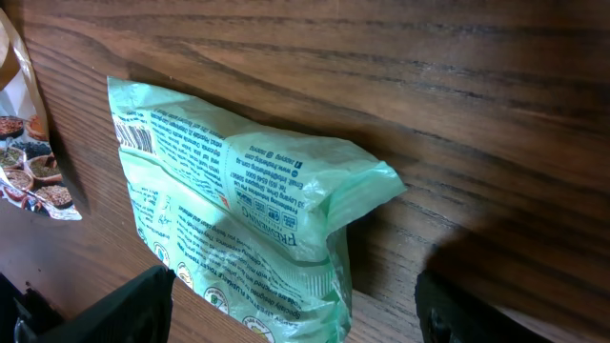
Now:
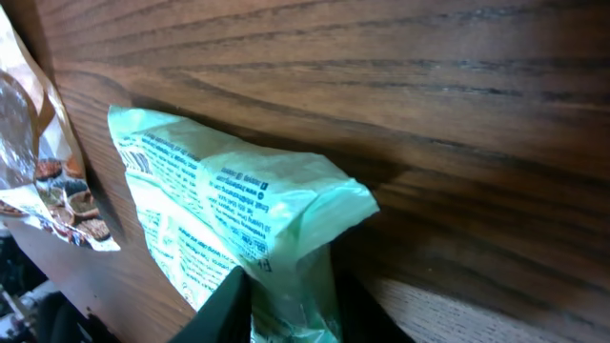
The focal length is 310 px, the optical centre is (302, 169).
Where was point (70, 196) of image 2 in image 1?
[30, 159]
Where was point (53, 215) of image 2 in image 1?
[10, 178]
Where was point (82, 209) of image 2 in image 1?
[43, 173]
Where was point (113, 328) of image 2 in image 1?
[57, 304]
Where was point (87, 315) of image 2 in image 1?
[24, 290]
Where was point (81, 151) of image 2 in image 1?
[46, 111]
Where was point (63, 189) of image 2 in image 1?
[23, 150]
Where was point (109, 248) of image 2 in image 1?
[69, 216]
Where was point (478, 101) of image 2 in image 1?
[459, 102]
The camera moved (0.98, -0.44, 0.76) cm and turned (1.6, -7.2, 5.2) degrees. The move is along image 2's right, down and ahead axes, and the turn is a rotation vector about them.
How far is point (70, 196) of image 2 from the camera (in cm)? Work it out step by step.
Match in image 1: (30, 159)
Lens distortion: small
With the camera's turn undone = (30, 159) rotated by (-1.6, 7.2, -5.2) degrees = (93, 189)
Disparity in x = 93 − 70 = 23 px
Pixels from centre = 93 − 302 = -209 px
Depth = (focal length × move right − pixels from centre × move ahead) / disparity = (310 × 0.98 − (-209) × 0.76) / 23 = (303.8 − (-158.84)) / 23 = 462.64 / 23 = 20.1 cm
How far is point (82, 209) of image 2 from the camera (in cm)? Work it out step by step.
Match in image 1: (43, 173)
Lens distortion: small
With the camera's turn undone = (43, 173) rotated by (-1.6, 7.2, -5.2) degrees = (104, 201)
Disparity in x = 104 − 82 = 22 px
Pixels from centre = 104 − 302 = -198 px
Depth = (focal length × move right − pixels from centre × move ahead) / disparity = (310 × 0.98 − (-198) × 0.76) / 22 = (303.8 − (-150.48)) / 22 = 454.28 / 22 = 20.6 cm
